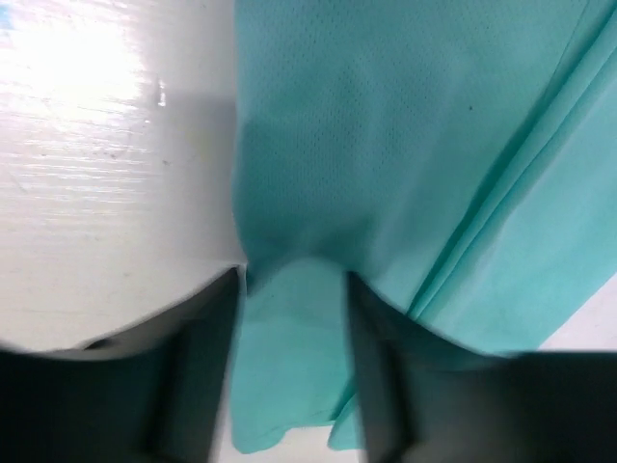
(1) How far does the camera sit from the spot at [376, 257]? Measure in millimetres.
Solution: 164
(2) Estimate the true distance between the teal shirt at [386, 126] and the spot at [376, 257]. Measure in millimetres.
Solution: 60
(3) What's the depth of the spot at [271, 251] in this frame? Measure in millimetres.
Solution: 153
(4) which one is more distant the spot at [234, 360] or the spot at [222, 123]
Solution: spot at [234, 360]
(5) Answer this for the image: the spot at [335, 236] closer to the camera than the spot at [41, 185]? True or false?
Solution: False
